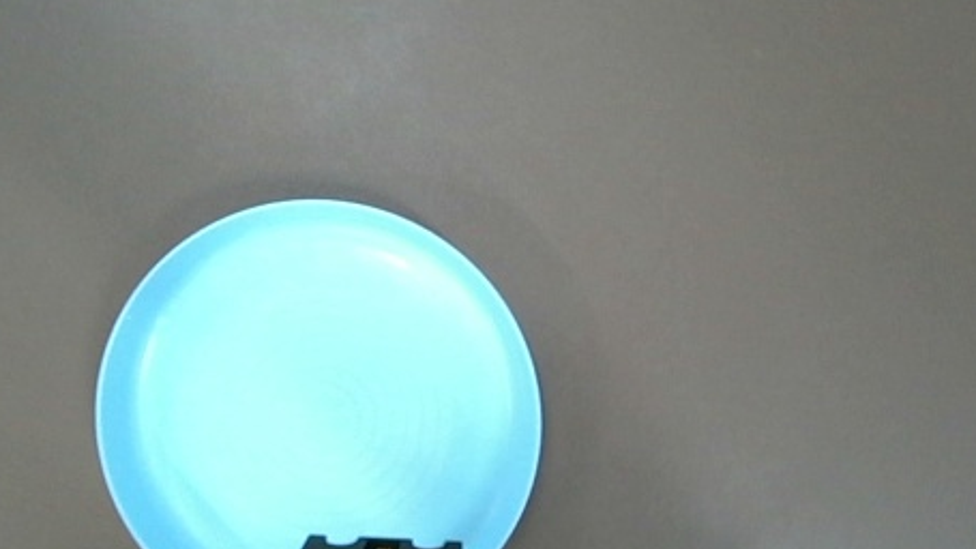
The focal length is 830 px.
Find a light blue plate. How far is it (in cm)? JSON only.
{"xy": [316, 369], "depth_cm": 35.9}
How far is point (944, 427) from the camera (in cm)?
36.2
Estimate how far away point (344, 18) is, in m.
0.346
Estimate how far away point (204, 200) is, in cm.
35.6
